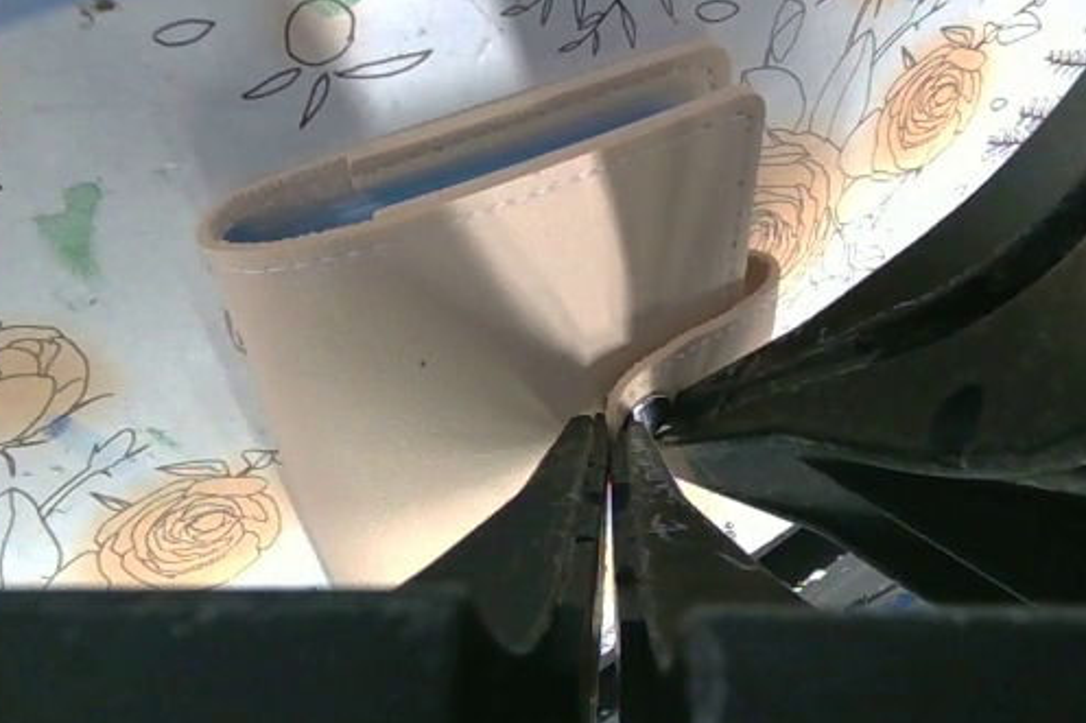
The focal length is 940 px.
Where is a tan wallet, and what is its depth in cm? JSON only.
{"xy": [494, 276], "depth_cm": 12.3}
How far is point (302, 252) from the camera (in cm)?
10.7
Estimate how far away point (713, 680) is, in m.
0.03
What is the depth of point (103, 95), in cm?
10.0
